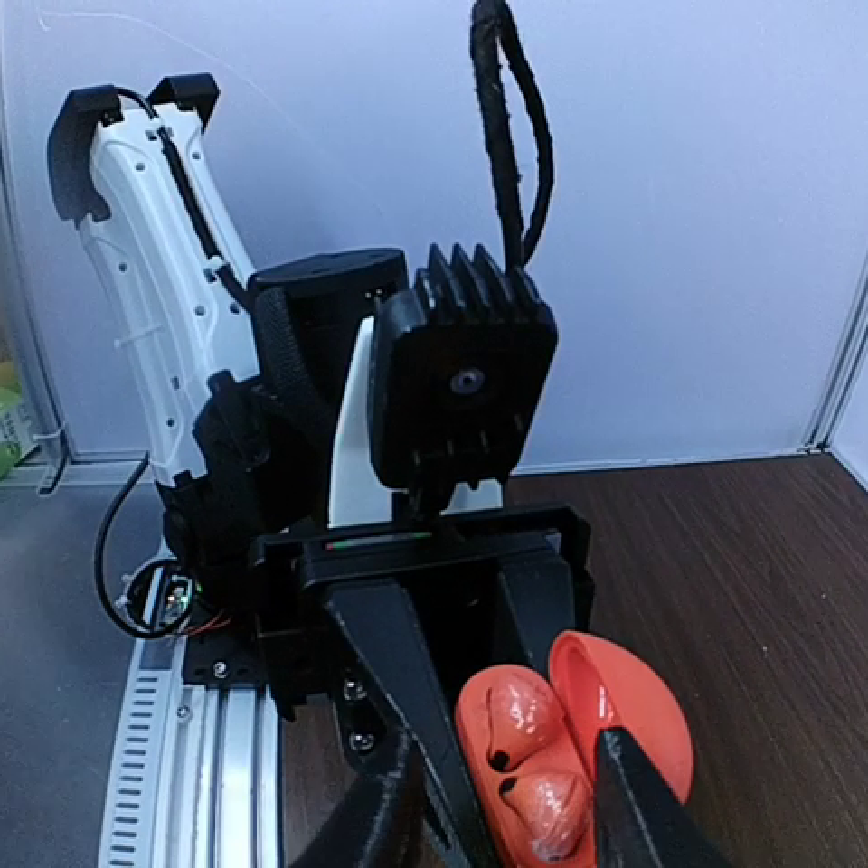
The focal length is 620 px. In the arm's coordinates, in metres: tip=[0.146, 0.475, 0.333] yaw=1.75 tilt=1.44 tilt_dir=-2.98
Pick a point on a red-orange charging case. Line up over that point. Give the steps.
Red-orange charging case: at (606, 688)
Going straight down, the gripper lands at: (499, 796)
Error right in the image ≈ 0.019 m
Error up in the image ≈ 0.016 m
Image right, in the arm's axes = (cos(yaw), sin(yaw)) = (cos(1.75), sin(1.75)) = (-0.178, 0.984)
Image up, in the arm's axes = (-sin(yaw), cos(yaw)) = (-0.984, -0.178)
Move = error right * image right + error up * image up = 0.019 * (-0.178, 0.984) + 0.016 * (-0.984, -0.178) = (-0.019, 0.016) m
Target = tip + move = (0.146, 0.475) + (-0.019, 0.016) = (0.127, 0.491) m
Distance to move = sqrt((-0.019)^2 + 0.016^2) = 0.025 m
Lined up to begin with (within 0.02 m)? 0.025 >= 0.02, so no
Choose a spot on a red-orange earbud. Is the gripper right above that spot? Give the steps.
Red-orange earbud: at (527, 713)
Going straight down, the gripper lands at: (499, 796)
Error right in the image ≈ 0.005 m
Error up in the image ≈ 0.014 m
Image right, in the arm's axes = (cos(yaw), sin(yaw)) = (cos(1.75), sin(1.75)) = (-0.178, 0.984)
Image up, in the arm's axes = (-sin(yaw), cos(yaw)) = (-0.984, -0.178)
Move = error right * image right + error up * image up = 0.005 * (-0.178, 0.984) + 0.014 * (-0.984, -0.178) = (-0.015, 0.002) m
Target = tip + move = (0.146, 0.475) + (-0.015, 0.002) = (0.131, 0.477) m
Distance to move = sqrt((-0.015)^2 + 0.002^2) = 0.015 m
Lined up (within 0.02 m)? 0.015 < 0.02, so yes
